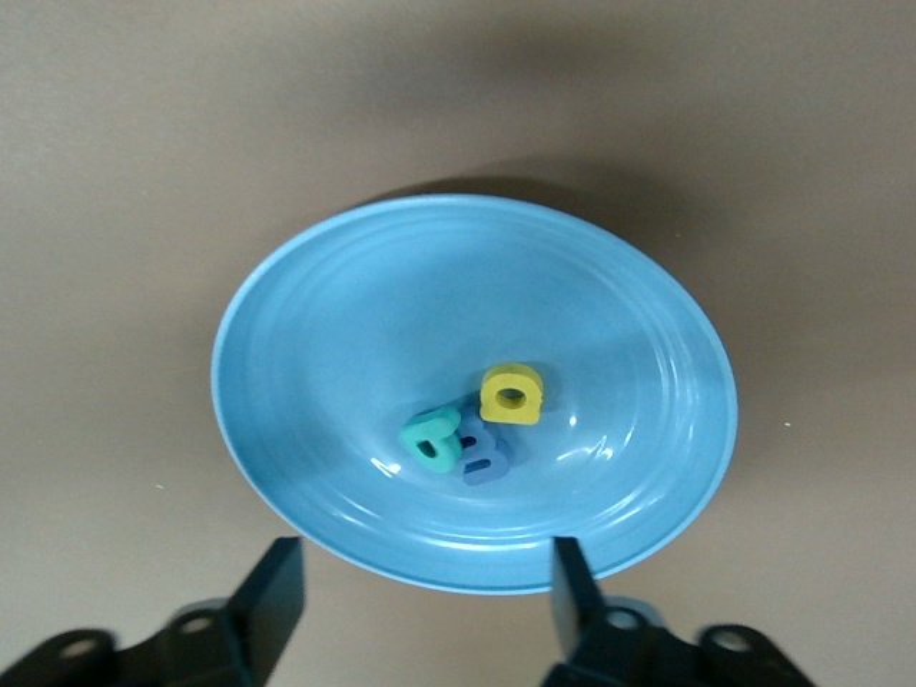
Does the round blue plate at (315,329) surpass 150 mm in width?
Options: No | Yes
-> Yes
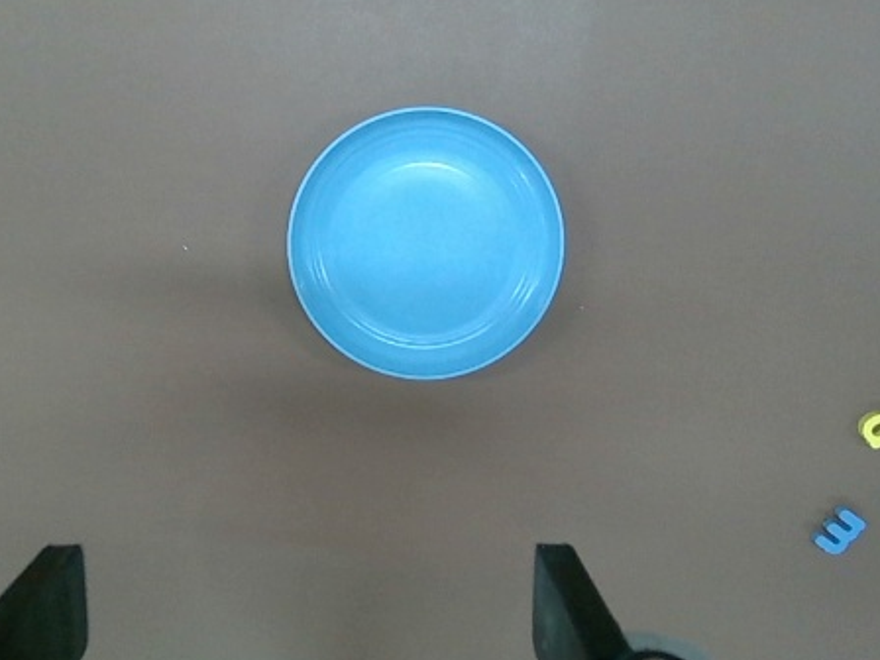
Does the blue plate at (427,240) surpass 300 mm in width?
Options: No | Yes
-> No
